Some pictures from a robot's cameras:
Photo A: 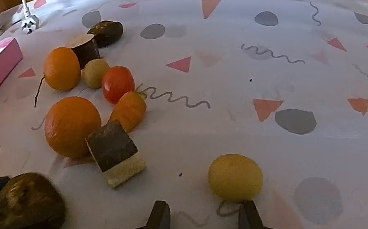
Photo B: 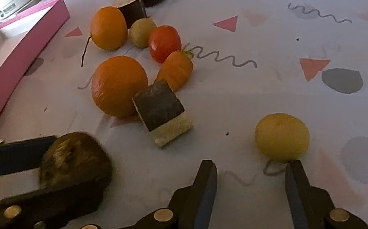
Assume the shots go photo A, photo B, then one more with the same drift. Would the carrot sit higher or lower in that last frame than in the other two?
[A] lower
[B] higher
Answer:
B
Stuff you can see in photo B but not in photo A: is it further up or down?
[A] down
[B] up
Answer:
A
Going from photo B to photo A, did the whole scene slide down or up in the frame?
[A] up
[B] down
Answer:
B
